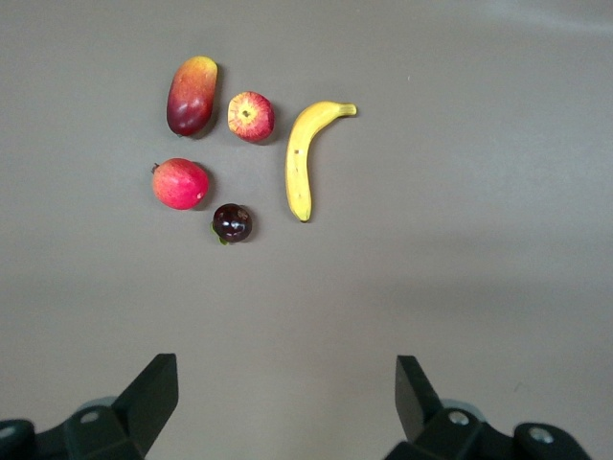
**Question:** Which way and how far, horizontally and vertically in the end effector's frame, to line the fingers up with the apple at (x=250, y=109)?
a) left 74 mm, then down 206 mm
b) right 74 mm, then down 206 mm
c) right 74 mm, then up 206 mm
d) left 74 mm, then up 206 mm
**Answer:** d

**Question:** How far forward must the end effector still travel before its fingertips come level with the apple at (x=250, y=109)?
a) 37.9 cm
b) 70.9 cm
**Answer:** a

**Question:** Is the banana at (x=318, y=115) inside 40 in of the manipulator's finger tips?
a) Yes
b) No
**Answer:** a

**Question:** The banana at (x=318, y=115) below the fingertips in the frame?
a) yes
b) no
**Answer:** b

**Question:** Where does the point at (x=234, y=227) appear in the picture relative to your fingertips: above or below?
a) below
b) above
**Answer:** b

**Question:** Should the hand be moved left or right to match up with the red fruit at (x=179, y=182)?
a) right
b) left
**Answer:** b

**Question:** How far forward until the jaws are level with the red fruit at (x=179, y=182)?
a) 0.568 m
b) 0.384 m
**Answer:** b

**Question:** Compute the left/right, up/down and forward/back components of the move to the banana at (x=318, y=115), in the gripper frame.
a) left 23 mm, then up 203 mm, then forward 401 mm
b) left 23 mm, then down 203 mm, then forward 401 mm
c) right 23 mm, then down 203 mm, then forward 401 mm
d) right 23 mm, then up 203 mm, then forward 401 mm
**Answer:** d

